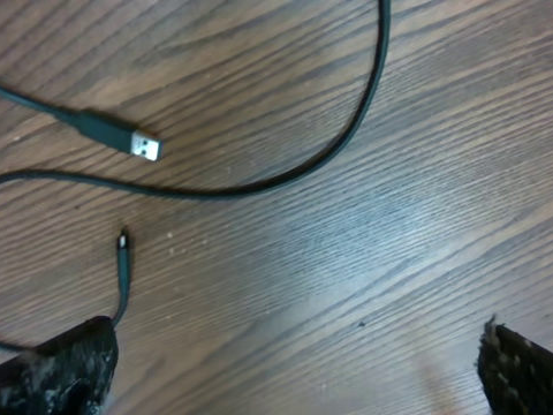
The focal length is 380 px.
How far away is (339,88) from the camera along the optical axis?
180 mm

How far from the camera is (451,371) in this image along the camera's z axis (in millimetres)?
270

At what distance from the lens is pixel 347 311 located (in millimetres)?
243

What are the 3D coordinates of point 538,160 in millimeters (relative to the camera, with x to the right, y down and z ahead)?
(144, -26, 195)

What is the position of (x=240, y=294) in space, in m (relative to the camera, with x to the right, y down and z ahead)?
(-0.022, 0.055, 0.237)

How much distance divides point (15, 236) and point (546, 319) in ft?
1.122

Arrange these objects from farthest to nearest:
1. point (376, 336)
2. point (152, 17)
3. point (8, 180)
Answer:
point (376, 336) → point (8, 180) → point (152, 17)

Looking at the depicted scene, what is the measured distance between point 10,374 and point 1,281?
205mm

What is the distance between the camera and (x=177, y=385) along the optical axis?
0.899 ft

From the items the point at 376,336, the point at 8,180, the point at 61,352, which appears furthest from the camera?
the point at 376,336

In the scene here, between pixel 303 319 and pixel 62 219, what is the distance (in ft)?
0.508

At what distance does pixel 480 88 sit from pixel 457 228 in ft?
0.265

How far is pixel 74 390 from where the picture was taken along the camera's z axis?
0.273ft

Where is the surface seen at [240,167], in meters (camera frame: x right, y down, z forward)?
(-0.019, -0.021, 0.199)

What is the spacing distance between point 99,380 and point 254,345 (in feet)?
0.575

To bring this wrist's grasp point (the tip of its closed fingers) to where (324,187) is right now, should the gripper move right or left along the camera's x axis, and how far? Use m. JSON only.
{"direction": "right", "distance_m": 0.020}

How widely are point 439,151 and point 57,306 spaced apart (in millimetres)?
246

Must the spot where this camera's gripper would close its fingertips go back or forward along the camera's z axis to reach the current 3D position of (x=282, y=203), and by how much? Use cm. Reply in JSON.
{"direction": "forward", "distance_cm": 11.3}

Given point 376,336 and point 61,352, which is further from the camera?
point 376,336

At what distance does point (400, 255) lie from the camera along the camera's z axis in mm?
223

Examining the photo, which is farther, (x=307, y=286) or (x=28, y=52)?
(x=307, y=286)

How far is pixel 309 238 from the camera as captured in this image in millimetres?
218

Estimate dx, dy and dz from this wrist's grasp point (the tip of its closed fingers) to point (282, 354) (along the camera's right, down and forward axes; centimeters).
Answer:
(-0.1, 6.8, 16.5)

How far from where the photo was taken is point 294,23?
0.549 feet

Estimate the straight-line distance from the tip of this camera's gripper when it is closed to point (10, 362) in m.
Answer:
0.059

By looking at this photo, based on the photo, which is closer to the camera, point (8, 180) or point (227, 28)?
point (227, 28)

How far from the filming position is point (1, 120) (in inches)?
7.45
